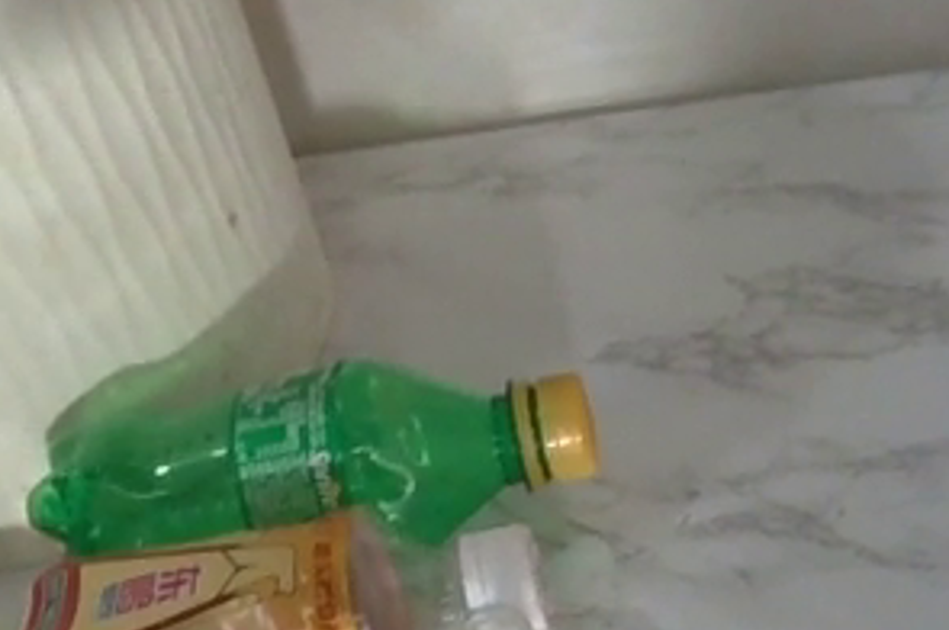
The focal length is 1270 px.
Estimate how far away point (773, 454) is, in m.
0.361
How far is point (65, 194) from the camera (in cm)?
36.4
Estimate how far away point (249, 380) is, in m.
0.439
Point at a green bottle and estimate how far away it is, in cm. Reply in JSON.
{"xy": [390, 441], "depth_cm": 34.2}
